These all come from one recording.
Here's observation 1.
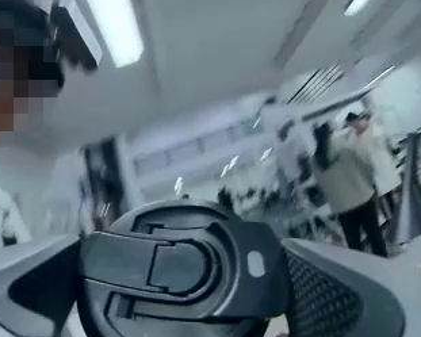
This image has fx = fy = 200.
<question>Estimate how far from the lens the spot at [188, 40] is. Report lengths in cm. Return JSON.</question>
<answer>{"answer_cm": 186}</answer>
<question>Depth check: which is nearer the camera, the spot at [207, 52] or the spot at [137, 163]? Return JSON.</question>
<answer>{"answer": "spot at [207, 52]"}</answer>
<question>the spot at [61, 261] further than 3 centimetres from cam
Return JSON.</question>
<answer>{"answer": true}</answer>
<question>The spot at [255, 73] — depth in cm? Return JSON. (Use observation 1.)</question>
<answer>{"answer_cm": 290}</answer>
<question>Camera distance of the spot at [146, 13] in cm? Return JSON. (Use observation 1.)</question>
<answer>{"answer_cm": 116}</answer>
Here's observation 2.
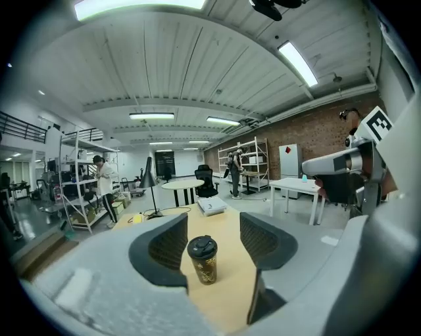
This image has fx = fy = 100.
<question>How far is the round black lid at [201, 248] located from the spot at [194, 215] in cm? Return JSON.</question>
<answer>{"answer_cm": 58}</answer>
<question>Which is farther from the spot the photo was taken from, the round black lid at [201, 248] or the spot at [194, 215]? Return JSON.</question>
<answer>{"answer": "spot at [194, 215]"}</answer>
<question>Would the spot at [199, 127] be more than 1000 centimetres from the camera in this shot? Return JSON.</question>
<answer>{"answer": false}</answer>
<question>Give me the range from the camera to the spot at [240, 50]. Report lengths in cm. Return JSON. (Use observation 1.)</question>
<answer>{"answer_cm": 239}</answer>
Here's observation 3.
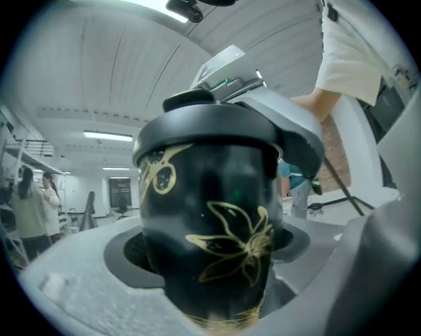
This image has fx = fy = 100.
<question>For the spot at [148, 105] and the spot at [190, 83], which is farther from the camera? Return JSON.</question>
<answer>{"answer": "spot at [148, 105]"}</answer>
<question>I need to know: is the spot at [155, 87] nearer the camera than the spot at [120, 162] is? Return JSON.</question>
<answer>{"answer": true}</answer>
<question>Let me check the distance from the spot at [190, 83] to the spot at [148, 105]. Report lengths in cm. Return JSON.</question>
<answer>{"answer_cm": 92}</answer>
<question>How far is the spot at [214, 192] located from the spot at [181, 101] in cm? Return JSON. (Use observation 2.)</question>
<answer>{"answer_cm": 242}</answer>
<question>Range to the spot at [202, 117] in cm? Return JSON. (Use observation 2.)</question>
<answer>{"answer_cm": 339}</answer>
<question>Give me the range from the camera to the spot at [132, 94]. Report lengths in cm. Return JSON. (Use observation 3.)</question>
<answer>{"answer_cm": 120}</answer>
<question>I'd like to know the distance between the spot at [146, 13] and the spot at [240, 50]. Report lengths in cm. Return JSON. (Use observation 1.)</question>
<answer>{"answer_cm": 155}</answer>
